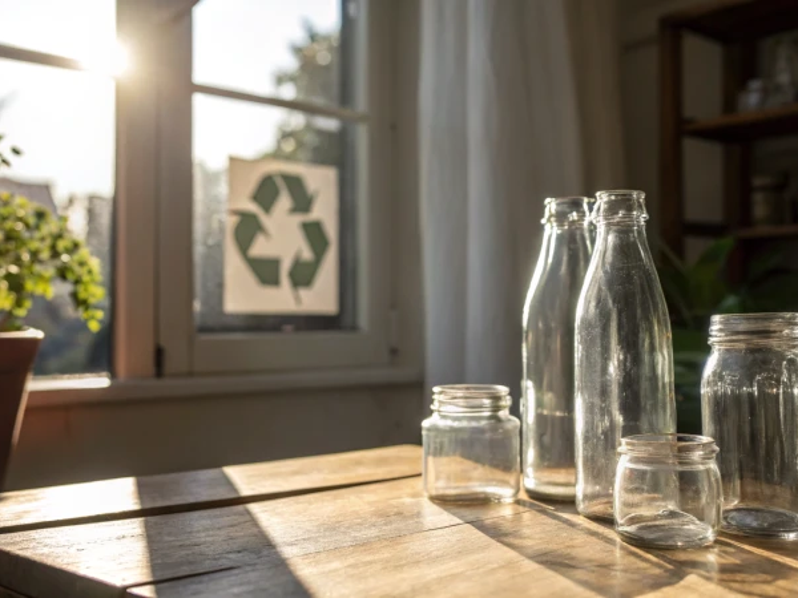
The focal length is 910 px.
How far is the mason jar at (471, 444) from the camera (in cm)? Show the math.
Endpoints: (470, 383), (470, 502)
Physical size ≈ 12.2 cm
Size in the image = 502 - 383 = 119 px
Distance = focal length × physical size / size in the image = 910 × 12.2 / 119 = 93.3 cm
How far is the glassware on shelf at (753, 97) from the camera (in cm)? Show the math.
Endpoints: (752, 78), (752, 111)
Physical size ≈ 9.2 cm
Size in the image = 111 - 78 = 33 px
Distance = focal length × physical size / size in the image = 910 × 9.2 / 33 = 253.7 cm
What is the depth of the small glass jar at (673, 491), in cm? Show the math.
Endpoints: (666, 433), (666, 549)
Physical size ≈ 9.2 cm
Size in the image = 549 - 433 = 116 px
Distance = focal length × physical size / size in the image = 910 × 9.2 / 116 = 72.2 cm
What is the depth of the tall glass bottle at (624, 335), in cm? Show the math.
Endpoints: (614, 190), (612, 519)
Physical size ≈ 29.7 cm
Size in the image = √((614 - 612)² + (519 - 190)²) = 329 px
Distance = focal length × physical size / size in the image = 910 × 29.7 / 329 = 82.1 cm
